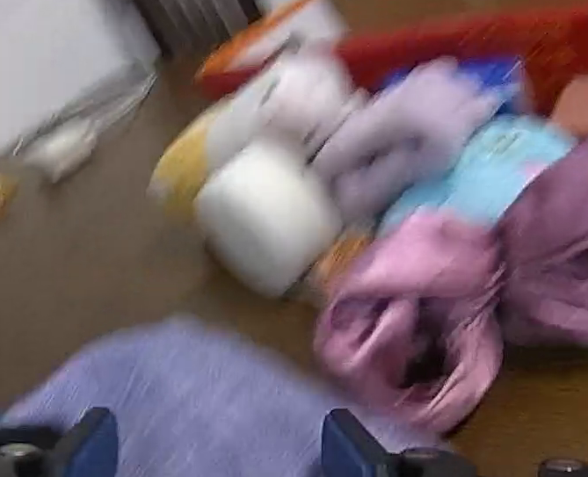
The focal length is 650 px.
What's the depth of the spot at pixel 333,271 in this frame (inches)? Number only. 10.9
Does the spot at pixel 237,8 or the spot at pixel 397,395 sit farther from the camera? spot at pixel 237,8
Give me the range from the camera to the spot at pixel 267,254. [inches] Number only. 11.0
